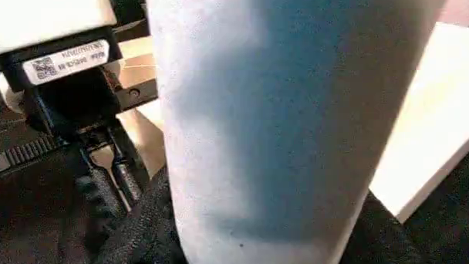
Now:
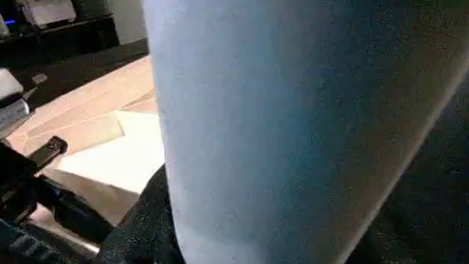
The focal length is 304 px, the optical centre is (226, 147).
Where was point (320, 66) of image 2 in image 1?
moved
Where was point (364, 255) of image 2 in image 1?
on the gripper
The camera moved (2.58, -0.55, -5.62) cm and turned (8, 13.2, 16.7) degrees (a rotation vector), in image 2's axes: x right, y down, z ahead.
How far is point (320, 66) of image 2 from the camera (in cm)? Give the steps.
In image 1: it moved, so can't triangulate
Depth ≈ 3.7 cm
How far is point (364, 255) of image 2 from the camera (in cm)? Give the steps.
In image 1: it moves with the camera, so can't triangulate
Depth ≈ 7.5 cm
